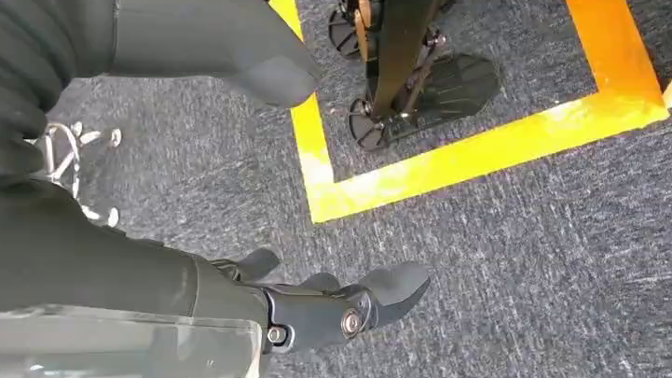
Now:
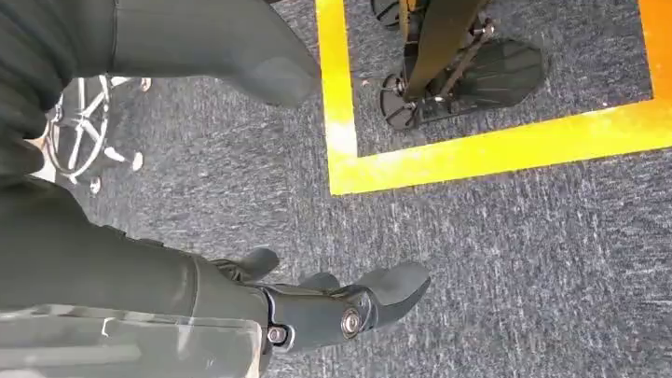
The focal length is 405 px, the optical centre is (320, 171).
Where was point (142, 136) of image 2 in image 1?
[116, 192]
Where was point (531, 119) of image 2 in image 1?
[493, 124]
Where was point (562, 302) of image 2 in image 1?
[551, 295]
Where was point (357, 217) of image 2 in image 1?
[341, 241]
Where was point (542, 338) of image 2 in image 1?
[539, 334]
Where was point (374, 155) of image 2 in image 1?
[350, 178]
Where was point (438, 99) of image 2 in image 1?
[404, 115]
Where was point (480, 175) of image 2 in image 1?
[454, 184]
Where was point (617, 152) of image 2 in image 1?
[576, 144]
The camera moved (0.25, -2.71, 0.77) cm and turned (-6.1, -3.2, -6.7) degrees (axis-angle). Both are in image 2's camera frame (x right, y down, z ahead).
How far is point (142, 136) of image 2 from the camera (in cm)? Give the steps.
In image 1: (116, 192)
Lens distortion: small
Without the rotation = (116, 192) rotated by (6.1, 3.2, 6.7) degrees = (144, 127)
Shift in y = 127 - 136 = -9 px, too small to triangulate
Depth: about 108.7 cm
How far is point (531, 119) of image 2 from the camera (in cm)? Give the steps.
In image 1: (493, 124)
Lens distortion: small
Without the rotation = (493, 124) rotated by (6.1, 3.2, 6.7) degrees = (531, 101)
Shift in y = 101 - 119 = -18 px
Pixels from centre = 101 - 171 = -70 px
Depth = (focal length * move down - pixels from centre * move ahead) / shift = (405 * (-2.71) - (-70) * 0.77) / (-18) = (-1097.55 - (-53.9)) / (-18) = -1043.65 / (-18) = 58.0 cm
